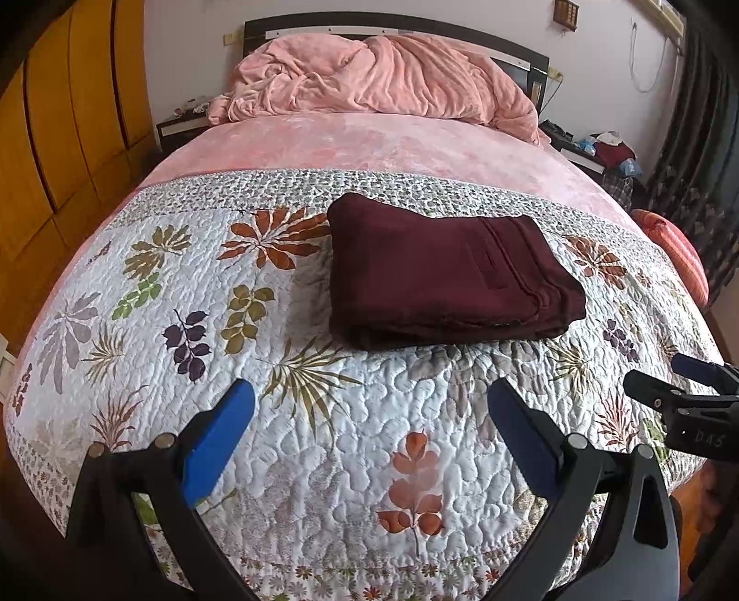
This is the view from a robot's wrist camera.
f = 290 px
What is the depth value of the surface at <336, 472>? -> Estimated at 206 millimeters.
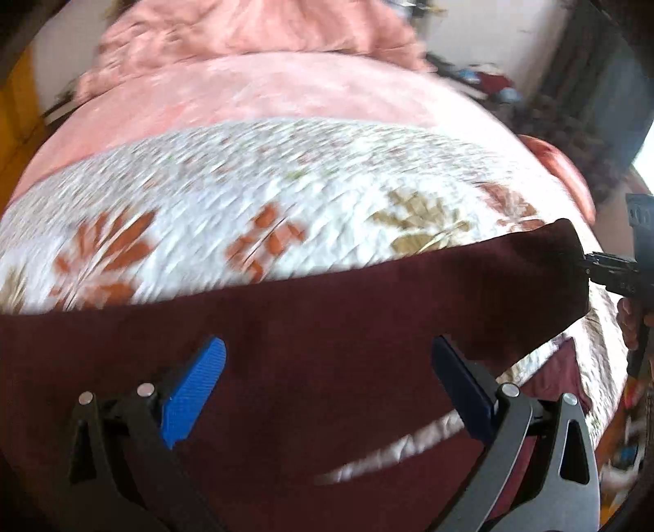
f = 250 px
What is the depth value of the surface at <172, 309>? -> Estimated at 167 millimeters.
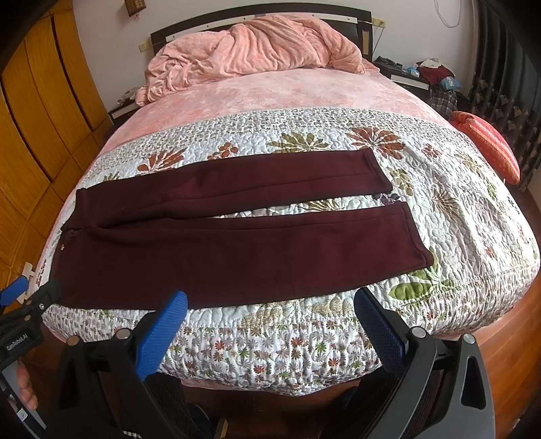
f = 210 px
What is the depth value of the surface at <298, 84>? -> Estimated at 773 millimeters.
